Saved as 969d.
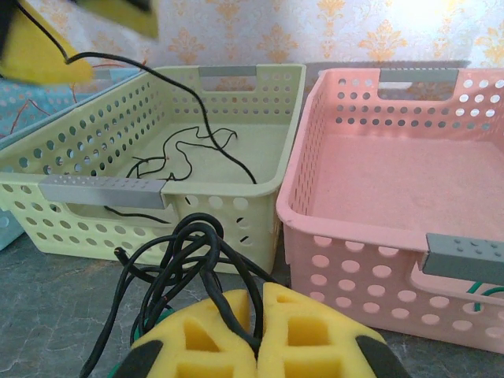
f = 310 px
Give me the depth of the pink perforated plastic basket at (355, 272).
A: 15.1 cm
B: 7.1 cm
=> A: 15.1 cm
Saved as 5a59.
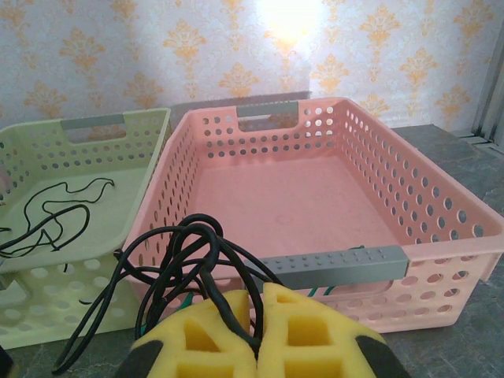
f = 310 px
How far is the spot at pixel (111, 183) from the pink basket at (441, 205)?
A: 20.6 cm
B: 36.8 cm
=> B: 36.8 cm
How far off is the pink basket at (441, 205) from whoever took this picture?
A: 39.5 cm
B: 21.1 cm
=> B: 21.1 cm
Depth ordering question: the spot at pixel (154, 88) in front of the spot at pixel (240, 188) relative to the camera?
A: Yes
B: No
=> B: No
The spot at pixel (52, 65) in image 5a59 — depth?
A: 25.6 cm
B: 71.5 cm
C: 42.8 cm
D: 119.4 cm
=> C: 42.8 cm
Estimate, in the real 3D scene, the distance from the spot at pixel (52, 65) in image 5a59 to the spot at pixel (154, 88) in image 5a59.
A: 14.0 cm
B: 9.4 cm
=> A: 14.0 cm
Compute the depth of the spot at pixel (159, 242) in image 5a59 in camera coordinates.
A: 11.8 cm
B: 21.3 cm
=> B: 21.3 cm
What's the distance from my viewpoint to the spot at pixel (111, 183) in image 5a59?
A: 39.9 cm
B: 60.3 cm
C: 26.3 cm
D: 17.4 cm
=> A: 39.9 cm
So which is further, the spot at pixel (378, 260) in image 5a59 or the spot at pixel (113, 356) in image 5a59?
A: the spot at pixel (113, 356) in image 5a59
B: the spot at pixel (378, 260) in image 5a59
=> A: the spot at pixel (113, 356) in image 5a59
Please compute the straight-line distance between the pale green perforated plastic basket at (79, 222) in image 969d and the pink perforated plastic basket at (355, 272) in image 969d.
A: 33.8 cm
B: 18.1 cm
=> B: 18.1 cm
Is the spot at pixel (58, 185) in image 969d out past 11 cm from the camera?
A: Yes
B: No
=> A: Yes
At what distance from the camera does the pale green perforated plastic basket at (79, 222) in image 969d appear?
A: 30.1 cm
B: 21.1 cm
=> B: 21.1 cm
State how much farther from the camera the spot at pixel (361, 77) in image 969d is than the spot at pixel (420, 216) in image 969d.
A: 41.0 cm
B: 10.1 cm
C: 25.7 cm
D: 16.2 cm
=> B: 10.1 cm
